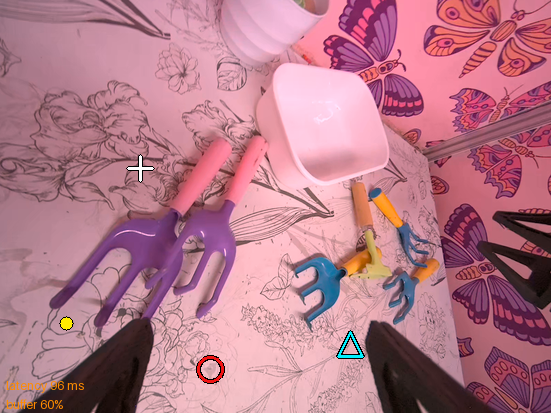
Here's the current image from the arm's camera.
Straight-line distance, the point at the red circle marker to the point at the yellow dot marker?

13.4 centimeters

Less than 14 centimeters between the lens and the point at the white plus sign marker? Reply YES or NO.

NO

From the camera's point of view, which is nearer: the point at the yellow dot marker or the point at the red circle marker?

The point at the yellow dot marker

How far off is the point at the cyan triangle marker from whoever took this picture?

36.6 centimeters

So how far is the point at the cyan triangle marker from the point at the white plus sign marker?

37.1 centimeters

